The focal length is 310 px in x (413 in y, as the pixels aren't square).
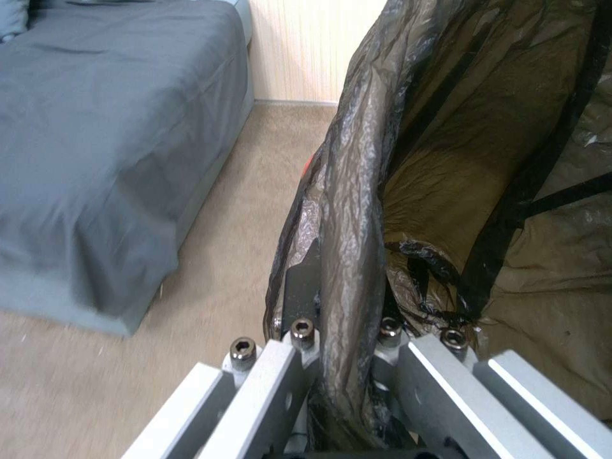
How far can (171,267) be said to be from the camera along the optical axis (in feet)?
1.85

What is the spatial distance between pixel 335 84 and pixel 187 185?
0.62 m

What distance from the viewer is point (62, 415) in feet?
1.82

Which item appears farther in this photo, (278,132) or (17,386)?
(278,132)

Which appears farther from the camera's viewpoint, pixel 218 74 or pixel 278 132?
pixel 278 132

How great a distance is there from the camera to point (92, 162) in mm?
459

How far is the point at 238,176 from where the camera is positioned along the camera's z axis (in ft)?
3.01

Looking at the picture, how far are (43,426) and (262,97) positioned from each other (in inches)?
36.48

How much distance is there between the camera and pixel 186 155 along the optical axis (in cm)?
63.8

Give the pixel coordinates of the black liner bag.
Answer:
(357, 192)

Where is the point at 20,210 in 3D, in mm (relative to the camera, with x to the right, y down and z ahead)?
(-407, -24, 439)

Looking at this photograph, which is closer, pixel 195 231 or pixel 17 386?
pixel 17 386

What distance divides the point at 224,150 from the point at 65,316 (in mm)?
447

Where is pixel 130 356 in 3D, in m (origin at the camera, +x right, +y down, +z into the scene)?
(-0.352, 0.186, 0.622)

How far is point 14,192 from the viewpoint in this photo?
1.450 ft

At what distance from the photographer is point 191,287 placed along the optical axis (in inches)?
27.76

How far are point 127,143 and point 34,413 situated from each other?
0.41 m

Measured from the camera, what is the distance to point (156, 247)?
1.756 feet
